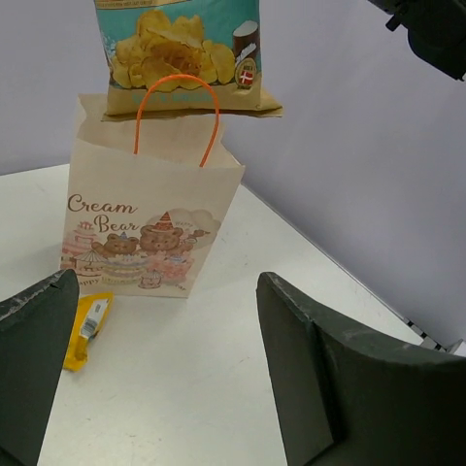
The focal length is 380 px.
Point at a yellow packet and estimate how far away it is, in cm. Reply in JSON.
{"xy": [94, 306], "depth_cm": 53.8}
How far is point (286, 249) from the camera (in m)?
0.792
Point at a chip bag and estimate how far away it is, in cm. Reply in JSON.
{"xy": [154, 39], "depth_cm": 36.0}
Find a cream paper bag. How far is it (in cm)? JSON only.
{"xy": [146, 211], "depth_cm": 47.5}
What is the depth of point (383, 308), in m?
0.736
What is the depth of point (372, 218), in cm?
77.3
